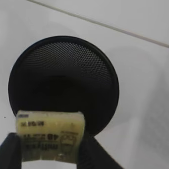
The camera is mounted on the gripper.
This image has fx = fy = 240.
Operator: For a 0.6 in opening, is the eraser @ (49, 135) narrow enough?
A) No B) Yes
Robot: A
Operator: Please tell me the depth of the eraser @ (49, 135) as seen from the camera.
A) 4.4 in B) 2.5 in
Robot: A
